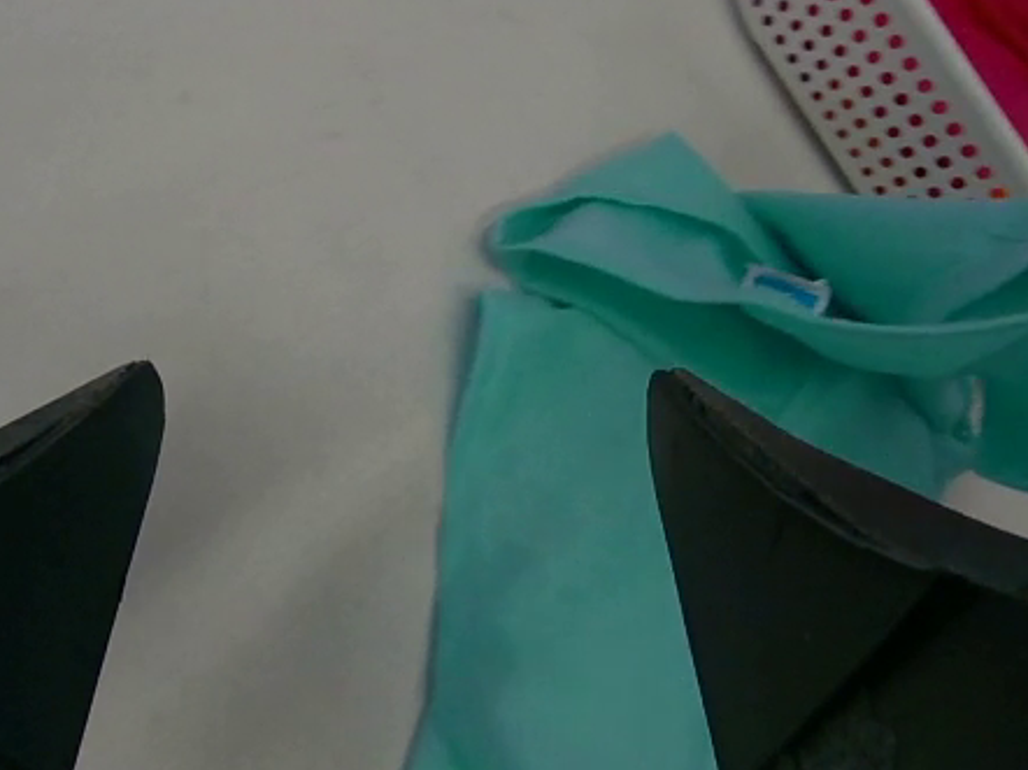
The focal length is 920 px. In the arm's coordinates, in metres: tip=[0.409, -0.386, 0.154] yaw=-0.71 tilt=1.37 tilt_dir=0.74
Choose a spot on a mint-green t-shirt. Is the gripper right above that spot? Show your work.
Mint-green t-shirt: at (605, 524)
Where the gripper would land: (185, 516)
Gap right in the picture ≈ 0.146 m
Gap up in the picture ≈ 0.014 m
Picture right, in the arm's axes = (cos(yaw), sin(yaw)) = (cos(-0.71), sin(-0.71)) = (0.758, -0.652)
Picture up, in the arm's axes = (-sin(yaw), cos(yaw)) = (0.652, 0.758)
Move = gap right × picture right + gap up × picture up = 0.146 × (0.758, -0.652) + 0.014 × (0.652, 0.758) = (0.120, -0.085) m
Target = tip + move = (0.409, -0.386) + (0.120, -0.085) = (0.529, -0.471) m
Length of the move = √(0.120² + (-0.085)²) = 0.147 m
Lined up (within 0.02 m)? 0.147 ≥ 0.02, so no
